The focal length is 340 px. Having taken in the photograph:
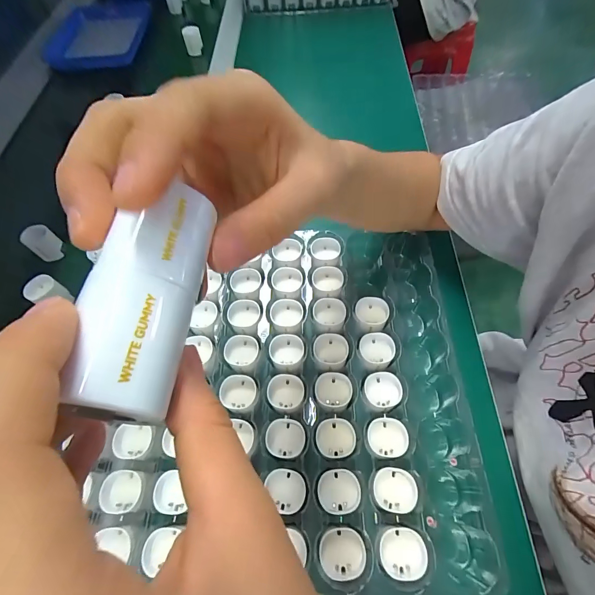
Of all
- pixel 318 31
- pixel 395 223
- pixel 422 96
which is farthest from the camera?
pixel 422 96

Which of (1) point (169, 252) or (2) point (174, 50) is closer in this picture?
(1) point (169, 252)

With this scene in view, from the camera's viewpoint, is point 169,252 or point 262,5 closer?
point 169,252

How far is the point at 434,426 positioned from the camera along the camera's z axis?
294mm

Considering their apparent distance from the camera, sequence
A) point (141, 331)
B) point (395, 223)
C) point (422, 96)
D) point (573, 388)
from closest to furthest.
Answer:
point (141, 331) < point (573, 388) < point (395, 223) < point (422, 96)

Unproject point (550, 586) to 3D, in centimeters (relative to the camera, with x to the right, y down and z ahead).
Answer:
(22.9, 26.2, 30.4)

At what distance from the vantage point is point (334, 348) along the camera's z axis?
0.308 meters

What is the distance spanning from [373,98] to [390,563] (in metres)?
1.238

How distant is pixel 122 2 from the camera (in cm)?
70.6

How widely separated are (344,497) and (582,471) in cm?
15.7

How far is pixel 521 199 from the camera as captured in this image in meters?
0.236

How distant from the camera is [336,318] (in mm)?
318

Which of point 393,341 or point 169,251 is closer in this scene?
point 169,251

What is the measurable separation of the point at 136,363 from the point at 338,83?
1135mm

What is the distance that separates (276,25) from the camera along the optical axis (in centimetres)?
73.6

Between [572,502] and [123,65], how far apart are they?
830mm

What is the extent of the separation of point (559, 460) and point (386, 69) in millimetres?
1103

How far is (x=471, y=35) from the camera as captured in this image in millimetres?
1169

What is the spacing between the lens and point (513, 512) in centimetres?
27.5

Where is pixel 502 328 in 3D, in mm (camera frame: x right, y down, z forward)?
(649, 97, 1062)

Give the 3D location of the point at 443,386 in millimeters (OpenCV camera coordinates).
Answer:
(126, 77, 288)

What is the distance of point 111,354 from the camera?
8.1 centimetres

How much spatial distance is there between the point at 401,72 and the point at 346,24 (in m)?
0.367
